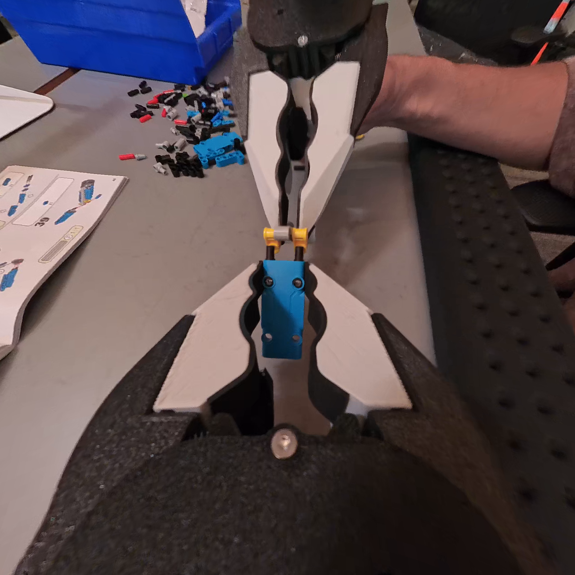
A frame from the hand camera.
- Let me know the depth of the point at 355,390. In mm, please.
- about 66 mm
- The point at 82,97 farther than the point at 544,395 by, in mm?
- about 193 mm
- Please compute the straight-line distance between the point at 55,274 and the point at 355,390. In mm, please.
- about 252 mm
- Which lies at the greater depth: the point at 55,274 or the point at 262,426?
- the point at 55,274
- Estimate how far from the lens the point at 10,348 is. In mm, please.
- about 166 mm
